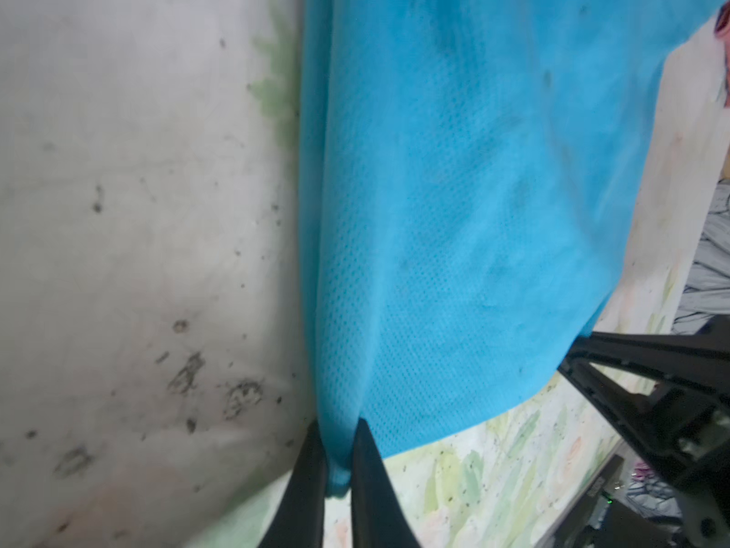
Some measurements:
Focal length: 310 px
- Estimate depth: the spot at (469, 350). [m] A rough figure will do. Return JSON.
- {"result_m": 0.12}
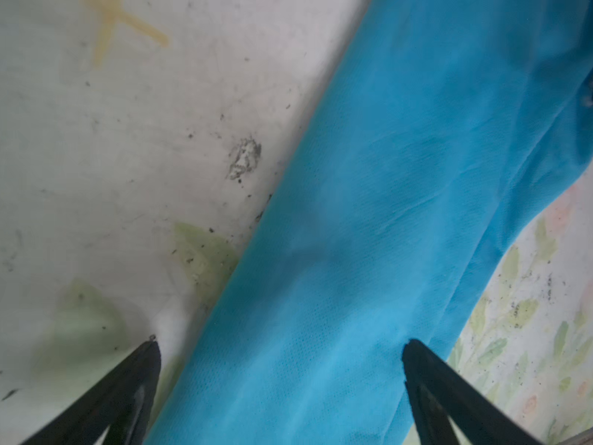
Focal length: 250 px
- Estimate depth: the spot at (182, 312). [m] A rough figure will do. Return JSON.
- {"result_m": 0.10}
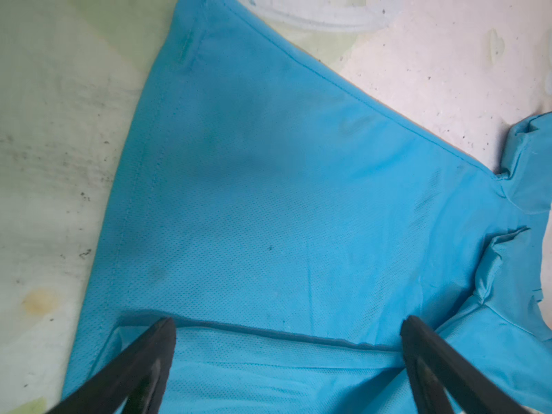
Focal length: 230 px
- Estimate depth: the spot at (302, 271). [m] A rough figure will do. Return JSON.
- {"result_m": 0.17}
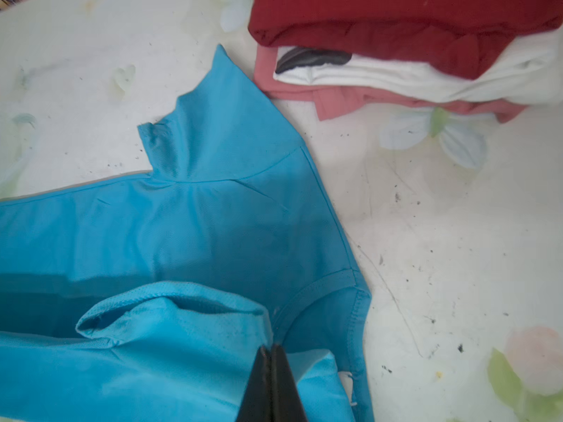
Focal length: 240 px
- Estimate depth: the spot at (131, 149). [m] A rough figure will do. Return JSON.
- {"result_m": 0.29}
